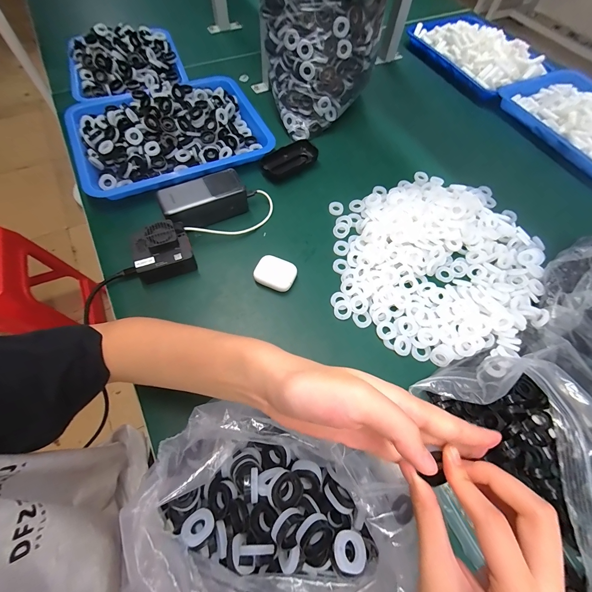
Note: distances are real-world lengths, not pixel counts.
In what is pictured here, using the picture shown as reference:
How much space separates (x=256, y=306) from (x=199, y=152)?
0.304 meters

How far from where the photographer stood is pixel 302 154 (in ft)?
1.803

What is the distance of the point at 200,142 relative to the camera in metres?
0.508

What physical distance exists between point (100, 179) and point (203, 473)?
47.0 cm

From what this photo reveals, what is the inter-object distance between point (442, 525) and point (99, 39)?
2.886 ft

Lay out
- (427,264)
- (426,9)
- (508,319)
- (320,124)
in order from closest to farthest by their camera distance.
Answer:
(508,319) < (427,264) < (320,124) < (426,9)

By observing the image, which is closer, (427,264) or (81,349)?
(81,349)

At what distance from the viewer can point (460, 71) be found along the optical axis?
0.706 meters

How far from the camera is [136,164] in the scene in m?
0.482

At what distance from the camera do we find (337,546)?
0.706ft

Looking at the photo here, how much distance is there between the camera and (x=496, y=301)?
401mm

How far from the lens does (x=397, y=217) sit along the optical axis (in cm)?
44.2

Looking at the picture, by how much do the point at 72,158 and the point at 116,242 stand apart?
0.201 m

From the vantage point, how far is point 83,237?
1.314 metres

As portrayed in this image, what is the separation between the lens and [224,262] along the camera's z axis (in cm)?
43.3

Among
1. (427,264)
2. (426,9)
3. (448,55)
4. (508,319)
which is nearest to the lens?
(508,319)

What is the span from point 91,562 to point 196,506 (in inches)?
4.70

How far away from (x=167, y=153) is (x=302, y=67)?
277 millimetres

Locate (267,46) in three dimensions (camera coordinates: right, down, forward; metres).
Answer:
(-0.051, -0.452, 0.523)

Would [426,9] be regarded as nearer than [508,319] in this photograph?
No

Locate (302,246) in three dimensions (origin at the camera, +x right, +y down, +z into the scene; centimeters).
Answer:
(1.1, -7.9, 46.5)

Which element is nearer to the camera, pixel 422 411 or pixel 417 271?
pixel 422 411

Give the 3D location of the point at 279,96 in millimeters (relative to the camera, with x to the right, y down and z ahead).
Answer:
(-31, -383, 552)
